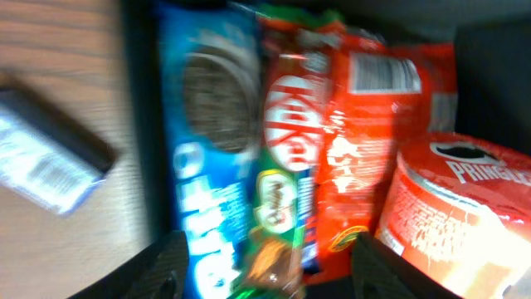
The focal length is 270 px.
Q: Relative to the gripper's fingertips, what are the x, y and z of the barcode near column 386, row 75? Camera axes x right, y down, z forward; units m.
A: [0.062, -0.072, 0.044]
